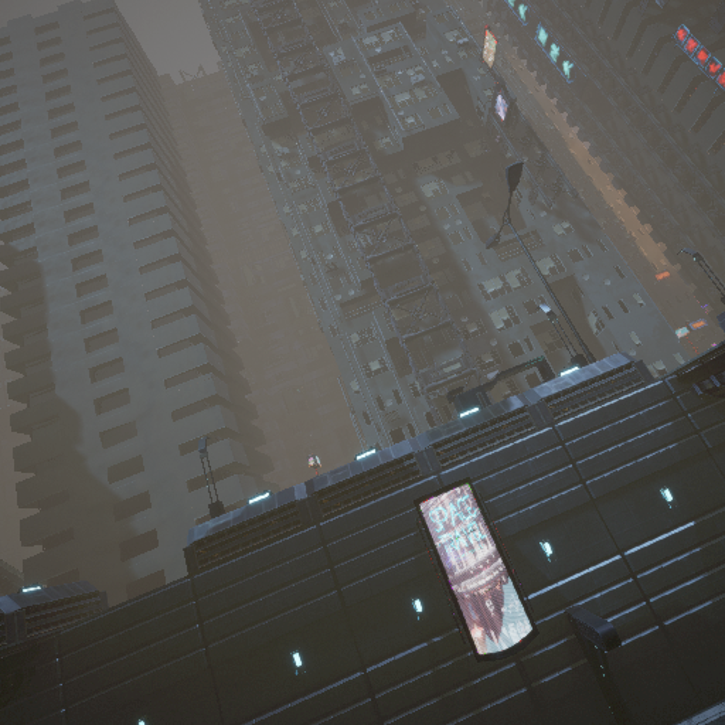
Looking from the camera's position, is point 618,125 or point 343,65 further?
point 618,125

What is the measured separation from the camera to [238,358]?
51217mm

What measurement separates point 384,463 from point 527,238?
29724 millimetres

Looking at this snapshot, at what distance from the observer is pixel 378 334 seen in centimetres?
3916

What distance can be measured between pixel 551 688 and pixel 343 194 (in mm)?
38348

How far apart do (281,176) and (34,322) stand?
1054 inches

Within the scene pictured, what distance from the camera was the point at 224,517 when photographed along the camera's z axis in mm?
22413

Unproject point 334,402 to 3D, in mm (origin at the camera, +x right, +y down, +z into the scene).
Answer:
(-4135, 6167, 71308)

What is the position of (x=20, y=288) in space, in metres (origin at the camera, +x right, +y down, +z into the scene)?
(-32.62, -7.22, 44.83)

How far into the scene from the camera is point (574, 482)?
67.1 feet

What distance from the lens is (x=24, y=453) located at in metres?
38.8

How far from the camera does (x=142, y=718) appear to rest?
19564 millimetres

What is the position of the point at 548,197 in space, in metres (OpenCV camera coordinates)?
(17.86, -15.82, 41.94)

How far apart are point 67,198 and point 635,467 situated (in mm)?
54846

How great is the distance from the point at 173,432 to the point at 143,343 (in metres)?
8.87

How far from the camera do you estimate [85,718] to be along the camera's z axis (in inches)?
772

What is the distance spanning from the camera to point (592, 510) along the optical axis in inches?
795

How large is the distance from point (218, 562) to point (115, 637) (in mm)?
4941

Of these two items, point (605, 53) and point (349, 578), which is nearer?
point (349, 578)

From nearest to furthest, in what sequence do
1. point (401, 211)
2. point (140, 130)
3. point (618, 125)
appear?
point (401, 211)
point (140, 130)
point (618, 125)

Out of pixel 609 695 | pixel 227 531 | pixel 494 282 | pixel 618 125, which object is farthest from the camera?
pixel 618 125

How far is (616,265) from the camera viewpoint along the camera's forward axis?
1536 inches

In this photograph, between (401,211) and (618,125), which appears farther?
(618,125)
